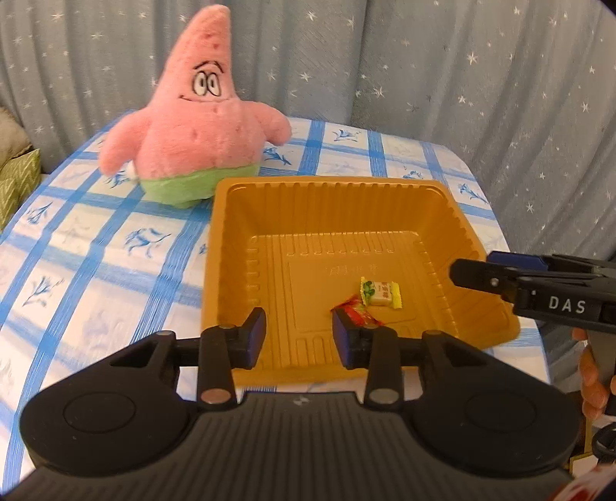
Operator: How far away does the spot at pixel (466, 353) sit from the point where this was shot? (in centimeters) A rough figure will do. Don't use digits.
Robot: Eight centimetres
Operator: Need depth of the spot at pixel (118, 256) from the camera. (in centimeters) A rough figure will do. Don't use digits.
Robot: Twenty-nine centimetres
Operator: How far is the spot at pixel (382, 54) from the spot at pixel (111, 231)? (in centimeters) A rough figure will do. Don't use digits.
Robot: Sixty centimetres
Operator: Checking: how far is the spot at pixel (455, 334) from my camera right now? (in centimeters) A rough figure will do. Don't use digits.
Robot: Twenty-seven centimetres
Operator: The spot at pixel (382, 54) — depth? (in centimeters) A rough figure will do. Don't use digits.
Robot: Fifty centimetres
